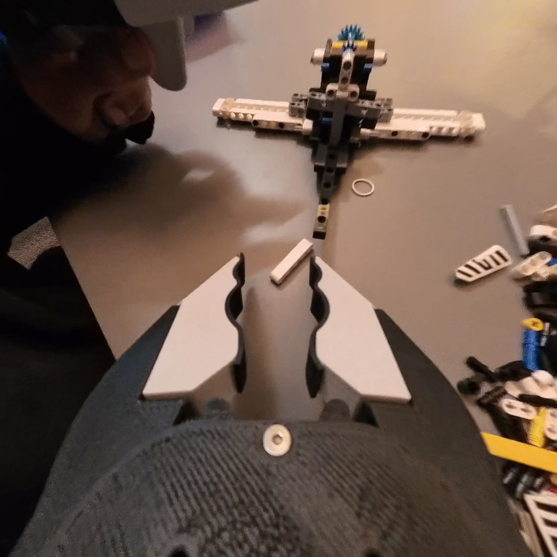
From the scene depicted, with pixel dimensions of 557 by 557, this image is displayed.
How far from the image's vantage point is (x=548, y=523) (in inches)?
4.21

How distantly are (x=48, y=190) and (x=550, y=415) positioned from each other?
37.4 centimetres

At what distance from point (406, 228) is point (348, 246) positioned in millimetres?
45

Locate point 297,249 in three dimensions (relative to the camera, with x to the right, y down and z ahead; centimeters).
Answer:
(1.4, -2.1, 16.7)

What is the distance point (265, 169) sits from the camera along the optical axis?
0.204 metres

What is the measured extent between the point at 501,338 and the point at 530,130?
0.185 metres

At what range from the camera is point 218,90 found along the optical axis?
246mm

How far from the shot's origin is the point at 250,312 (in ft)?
0.527

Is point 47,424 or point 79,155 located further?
point 79,155

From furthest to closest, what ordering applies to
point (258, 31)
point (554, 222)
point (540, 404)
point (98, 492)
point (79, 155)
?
1. point (258, 31)
2. point (79, 155)
3. point (554, 222)
4. point (540, 404)
5. point (98, 492)

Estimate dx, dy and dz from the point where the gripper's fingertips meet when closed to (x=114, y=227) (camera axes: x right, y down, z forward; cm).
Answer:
(-13.6, -2.8, 4.1)

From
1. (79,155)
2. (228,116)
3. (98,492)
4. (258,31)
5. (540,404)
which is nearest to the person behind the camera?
(98,492)

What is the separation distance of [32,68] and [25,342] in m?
0.165

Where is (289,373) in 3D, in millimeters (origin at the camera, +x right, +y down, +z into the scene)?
(7, 59, 145)

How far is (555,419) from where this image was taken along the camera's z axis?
0.123 m

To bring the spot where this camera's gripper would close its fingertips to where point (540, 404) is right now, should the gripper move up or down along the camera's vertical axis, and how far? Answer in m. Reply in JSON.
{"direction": "down", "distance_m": 0.081}

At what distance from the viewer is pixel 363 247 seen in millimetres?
171

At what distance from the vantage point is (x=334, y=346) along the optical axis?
0.076 meters

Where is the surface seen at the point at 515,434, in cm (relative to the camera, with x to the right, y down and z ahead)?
(12.4, 8.2, 12.2)

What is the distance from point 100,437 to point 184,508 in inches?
1.10

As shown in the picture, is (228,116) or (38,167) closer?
(38,167)

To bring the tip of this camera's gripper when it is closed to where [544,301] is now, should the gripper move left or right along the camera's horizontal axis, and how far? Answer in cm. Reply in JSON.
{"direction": "right", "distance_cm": 16.1}

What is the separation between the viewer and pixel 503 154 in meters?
0.190

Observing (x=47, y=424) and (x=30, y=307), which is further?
(x=30, y=307)

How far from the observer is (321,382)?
73 mm

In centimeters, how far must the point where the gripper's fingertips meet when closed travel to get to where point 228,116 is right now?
16.0

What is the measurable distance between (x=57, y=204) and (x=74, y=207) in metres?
0.019
